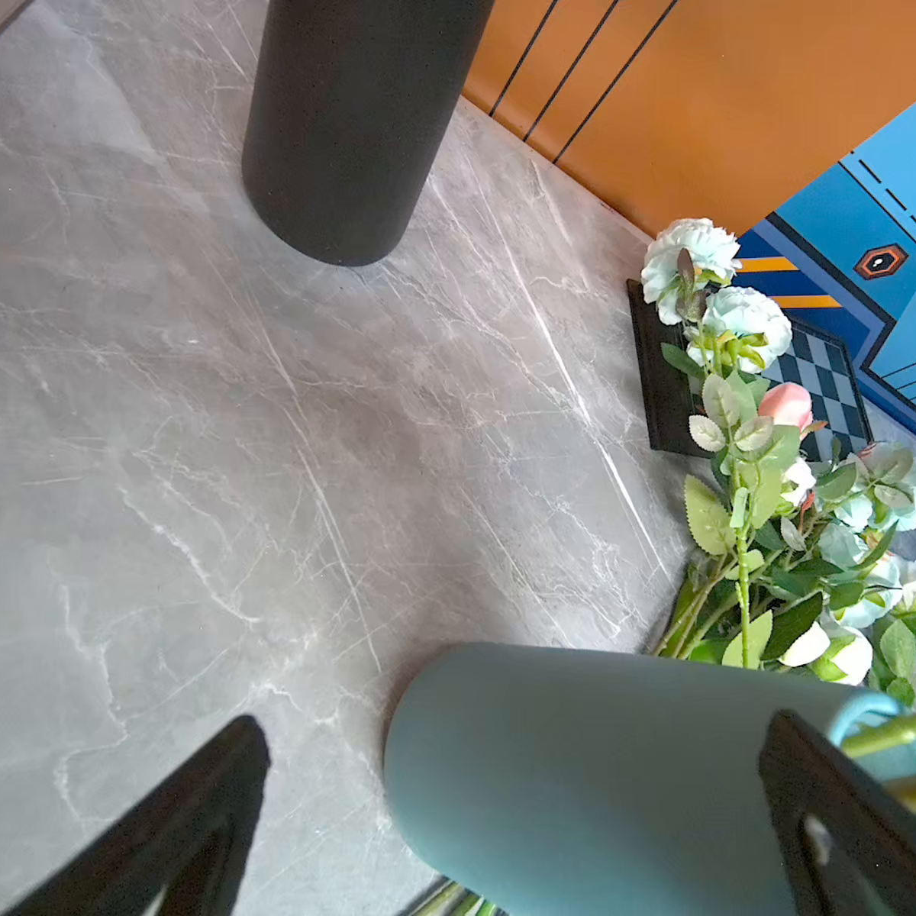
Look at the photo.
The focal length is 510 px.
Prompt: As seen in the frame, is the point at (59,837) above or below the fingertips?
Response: below

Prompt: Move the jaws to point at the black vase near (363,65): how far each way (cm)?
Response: 6.7 left, 12.6 up

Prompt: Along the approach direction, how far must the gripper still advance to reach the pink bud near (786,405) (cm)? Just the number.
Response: 31.6

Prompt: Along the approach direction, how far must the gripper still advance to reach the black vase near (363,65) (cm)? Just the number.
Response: 20.5

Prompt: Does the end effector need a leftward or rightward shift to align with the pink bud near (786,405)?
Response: right

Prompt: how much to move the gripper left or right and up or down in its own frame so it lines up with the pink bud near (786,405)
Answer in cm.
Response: 21.3 right, 6.7 down

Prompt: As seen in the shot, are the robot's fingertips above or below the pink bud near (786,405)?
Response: below

